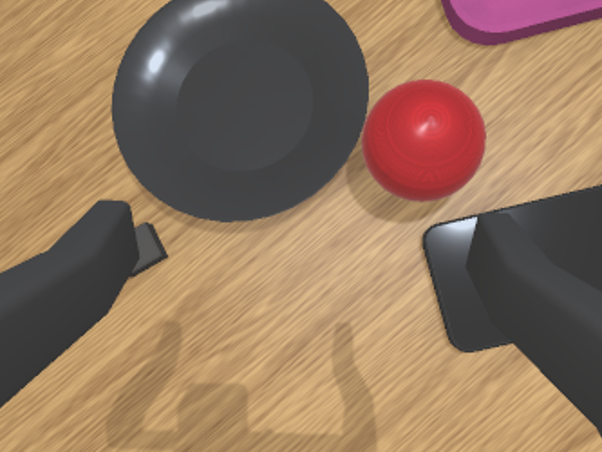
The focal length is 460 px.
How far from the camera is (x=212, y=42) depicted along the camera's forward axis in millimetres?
306

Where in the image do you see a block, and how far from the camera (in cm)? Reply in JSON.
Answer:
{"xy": [149, 248], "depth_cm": 28.4}

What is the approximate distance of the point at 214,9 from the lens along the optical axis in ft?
0.98

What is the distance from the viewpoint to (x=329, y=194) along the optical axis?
28.7 centimetres

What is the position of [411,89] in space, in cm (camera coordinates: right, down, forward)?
(5.6, -6.9, 22.9)

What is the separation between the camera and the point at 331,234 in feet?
0.93

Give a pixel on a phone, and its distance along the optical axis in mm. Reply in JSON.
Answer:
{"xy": [597, 243], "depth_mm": 256}

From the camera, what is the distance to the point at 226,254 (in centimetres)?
29.0

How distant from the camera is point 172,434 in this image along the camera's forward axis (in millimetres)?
278

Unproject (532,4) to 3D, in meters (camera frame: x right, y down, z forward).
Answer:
(0.149, -0.142, 0.285)

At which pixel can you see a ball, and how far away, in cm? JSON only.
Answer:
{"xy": [423, 140], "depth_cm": 21.9}

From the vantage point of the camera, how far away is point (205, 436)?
0.28m

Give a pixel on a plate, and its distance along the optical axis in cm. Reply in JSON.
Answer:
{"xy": [239, 98], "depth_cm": 29.9}

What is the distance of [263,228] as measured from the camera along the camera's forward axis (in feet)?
0.95
